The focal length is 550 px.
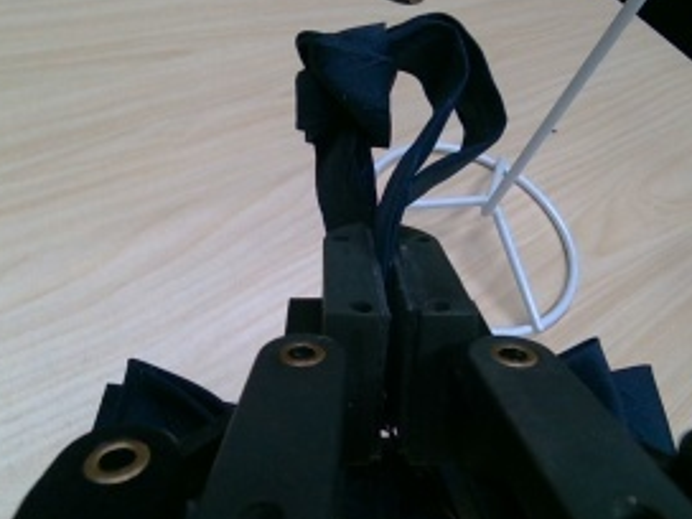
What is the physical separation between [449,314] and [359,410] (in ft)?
0.07

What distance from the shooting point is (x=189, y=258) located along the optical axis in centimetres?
26.8

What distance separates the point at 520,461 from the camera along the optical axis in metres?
0.06

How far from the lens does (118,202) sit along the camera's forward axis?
27.5 cm

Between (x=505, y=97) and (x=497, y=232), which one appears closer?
(x=497, y=232)

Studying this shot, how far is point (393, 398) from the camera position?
0.296 ft

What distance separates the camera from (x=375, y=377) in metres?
0.09

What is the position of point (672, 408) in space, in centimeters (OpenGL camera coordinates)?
(17.7, -8.1, -29.8)

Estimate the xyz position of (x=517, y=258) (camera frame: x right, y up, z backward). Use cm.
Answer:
(9.8, 0.1, -31.8)

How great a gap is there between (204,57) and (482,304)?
0.23 meters

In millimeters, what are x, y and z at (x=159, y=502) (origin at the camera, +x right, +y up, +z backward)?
(-19, -25, -55)

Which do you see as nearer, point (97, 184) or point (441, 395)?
point (441, 395)

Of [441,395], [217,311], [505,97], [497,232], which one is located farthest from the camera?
[505,97]

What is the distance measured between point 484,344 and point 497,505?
0.070 feet

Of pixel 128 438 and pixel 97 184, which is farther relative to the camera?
pixel 97 184

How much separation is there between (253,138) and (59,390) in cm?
17.4

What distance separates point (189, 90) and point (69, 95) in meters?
0.07

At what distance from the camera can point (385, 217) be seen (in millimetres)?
108

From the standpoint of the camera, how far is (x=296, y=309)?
0.10 metres

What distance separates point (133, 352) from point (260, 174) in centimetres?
12.4

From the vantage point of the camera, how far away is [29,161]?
0.27 metres

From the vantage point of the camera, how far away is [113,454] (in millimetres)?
62

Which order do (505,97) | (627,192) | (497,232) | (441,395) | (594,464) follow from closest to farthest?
(594,464) < (441,395) < (497,232) < (627,192) < (505,97)
